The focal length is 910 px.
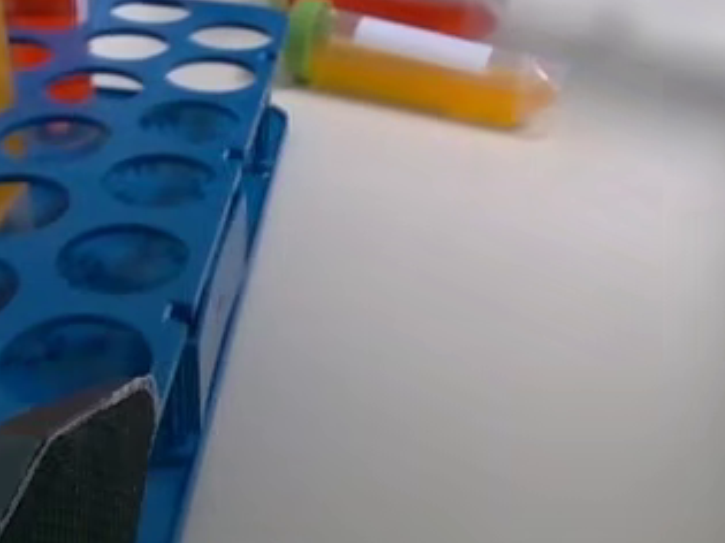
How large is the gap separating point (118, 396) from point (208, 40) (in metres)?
0.274

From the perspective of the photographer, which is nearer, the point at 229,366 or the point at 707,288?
the point at 229,366

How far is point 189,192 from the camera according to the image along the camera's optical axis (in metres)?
0.237

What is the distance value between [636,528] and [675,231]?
146mm

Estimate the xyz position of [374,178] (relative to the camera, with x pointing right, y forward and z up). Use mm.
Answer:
(4, 336, 34)

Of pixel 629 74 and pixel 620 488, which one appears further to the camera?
pixel 629 74

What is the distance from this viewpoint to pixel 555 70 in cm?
43.8

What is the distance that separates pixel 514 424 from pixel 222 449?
75 mm

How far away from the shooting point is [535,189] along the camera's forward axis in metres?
0.341

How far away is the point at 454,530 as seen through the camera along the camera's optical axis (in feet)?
0.662

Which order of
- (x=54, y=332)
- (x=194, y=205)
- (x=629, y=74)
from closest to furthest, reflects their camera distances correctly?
(x=54, y=332), (x=194, y=205), (x=629, y=74)

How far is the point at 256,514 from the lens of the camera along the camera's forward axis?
201 millimetres

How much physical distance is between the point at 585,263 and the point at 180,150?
0.451 ft

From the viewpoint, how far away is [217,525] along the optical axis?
7.80 inches

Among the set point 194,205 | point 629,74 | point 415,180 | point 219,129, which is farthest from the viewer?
point 629,74

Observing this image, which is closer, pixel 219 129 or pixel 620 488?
pixel 620 488

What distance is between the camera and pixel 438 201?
326mm

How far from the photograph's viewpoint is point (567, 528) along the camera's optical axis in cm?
20.5

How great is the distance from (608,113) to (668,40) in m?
0.116

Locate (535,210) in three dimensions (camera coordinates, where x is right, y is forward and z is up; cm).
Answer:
(6.2, 32.7, 2.1)

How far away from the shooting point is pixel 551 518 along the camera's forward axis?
0.207 m

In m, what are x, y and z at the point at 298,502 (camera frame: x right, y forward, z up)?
(-0.015, 0.205, -0.053)

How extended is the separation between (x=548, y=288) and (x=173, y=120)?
0.408ft
